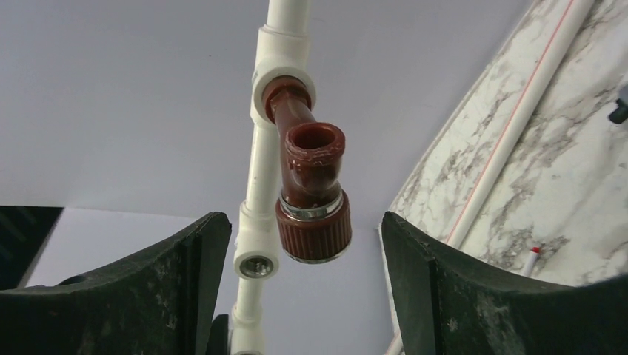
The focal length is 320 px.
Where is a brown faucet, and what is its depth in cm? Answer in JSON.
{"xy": [312, 201], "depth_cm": 13.9}
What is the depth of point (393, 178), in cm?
84.8
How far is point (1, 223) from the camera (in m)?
2.15
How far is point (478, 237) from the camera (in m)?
0.55
